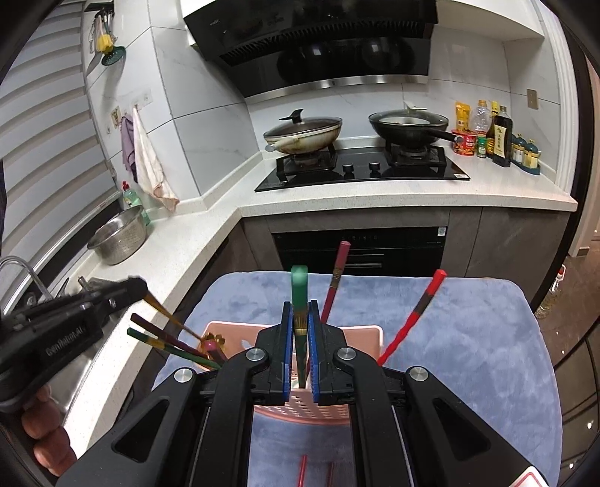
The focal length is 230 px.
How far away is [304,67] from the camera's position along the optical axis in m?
0.77

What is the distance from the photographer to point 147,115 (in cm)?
57.2

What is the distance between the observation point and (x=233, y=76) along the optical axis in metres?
0.81

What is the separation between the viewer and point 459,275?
73.3 centimetres

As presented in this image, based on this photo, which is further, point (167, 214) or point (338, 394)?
point (167, 214)

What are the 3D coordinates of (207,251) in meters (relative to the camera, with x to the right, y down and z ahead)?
(-0.252, -0.002, 0.589)

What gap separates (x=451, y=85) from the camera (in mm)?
729

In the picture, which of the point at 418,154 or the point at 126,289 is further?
the point at 418,154

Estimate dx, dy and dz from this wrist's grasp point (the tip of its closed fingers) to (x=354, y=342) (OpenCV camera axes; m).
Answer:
(0.051, 0.052, 0.080)

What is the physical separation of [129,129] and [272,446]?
99.8 centimetres

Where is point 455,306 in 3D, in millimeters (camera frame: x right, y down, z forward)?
(270, 95, 334)

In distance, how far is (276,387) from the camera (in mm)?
65

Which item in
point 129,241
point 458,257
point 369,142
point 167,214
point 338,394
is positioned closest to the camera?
point 338,394

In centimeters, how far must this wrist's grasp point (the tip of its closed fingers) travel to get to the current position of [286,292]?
34.1

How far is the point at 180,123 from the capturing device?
61.6 cm

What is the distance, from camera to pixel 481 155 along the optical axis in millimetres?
751

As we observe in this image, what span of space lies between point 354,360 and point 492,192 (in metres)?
0.75

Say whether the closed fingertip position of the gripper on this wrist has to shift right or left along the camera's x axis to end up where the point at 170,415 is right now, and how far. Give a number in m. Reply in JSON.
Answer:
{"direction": "left", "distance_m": 0.037}

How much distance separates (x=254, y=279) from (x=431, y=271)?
628 millimetres

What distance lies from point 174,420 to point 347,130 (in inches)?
47.68

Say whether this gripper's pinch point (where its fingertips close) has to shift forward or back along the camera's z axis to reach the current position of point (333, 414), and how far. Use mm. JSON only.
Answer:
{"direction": "forward", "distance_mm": 84}

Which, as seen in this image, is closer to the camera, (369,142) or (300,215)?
(300,215)

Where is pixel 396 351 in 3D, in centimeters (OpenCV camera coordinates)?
(14.1, 14.7, 30.2)

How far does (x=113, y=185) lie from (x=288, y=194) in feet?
2.72

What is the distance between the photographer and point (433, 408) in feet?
0.15

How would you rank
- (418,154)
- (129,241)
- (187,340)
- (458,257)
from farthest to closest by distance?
(418,154) → (458,257) → (129,241) → (187,340)

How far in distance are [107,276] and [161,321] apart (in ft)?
1.31
